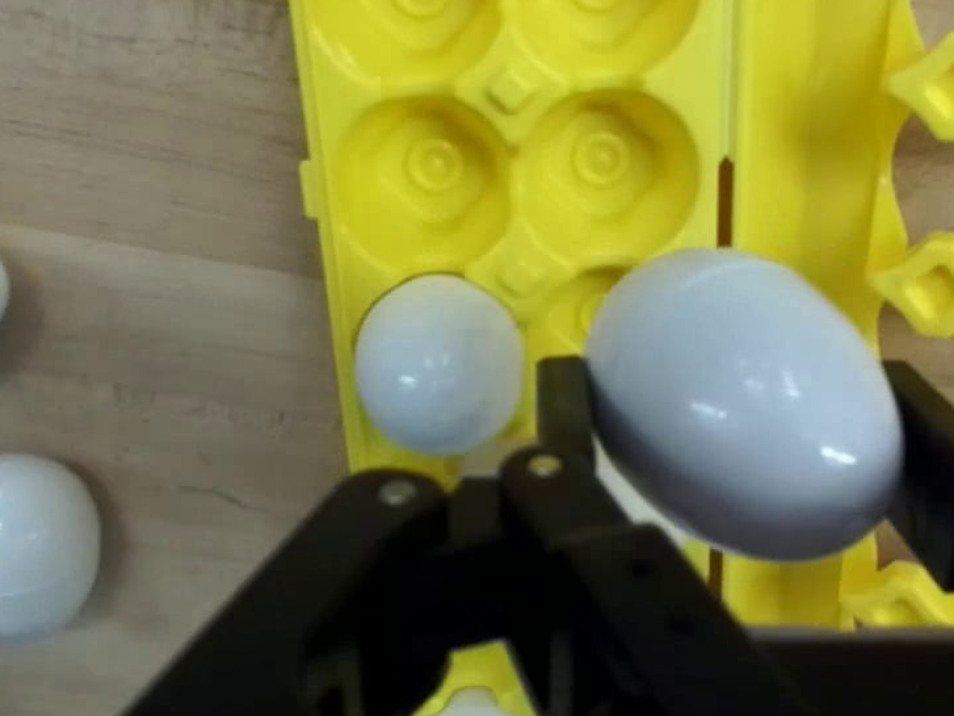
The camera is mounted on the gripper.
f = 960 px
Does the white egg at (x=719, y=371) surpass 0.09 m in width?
no
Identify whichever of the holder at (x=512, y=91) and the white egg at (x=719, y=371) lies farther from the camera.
The holder.
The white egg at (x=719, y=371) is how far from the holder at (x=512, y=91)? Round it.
About 11 cm, straight-line.
